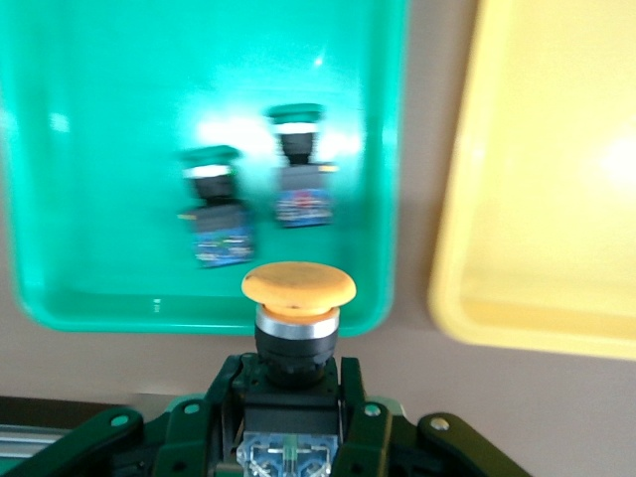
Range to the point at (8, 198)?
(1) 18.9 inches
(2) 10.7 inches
2
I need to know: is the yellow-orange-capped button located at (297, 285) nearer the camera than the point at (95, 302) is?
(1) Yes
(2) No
1
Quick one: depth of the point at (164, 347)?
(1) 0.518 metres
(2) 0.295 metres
2
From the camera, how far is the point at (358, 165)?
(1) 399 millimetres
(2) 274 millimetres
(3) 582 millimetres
2
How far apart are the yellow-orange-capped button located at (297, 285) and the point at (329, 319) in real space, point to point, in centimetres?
1.6 centimetres.
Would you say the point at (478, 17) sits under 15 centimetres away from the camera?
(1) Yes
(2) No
2
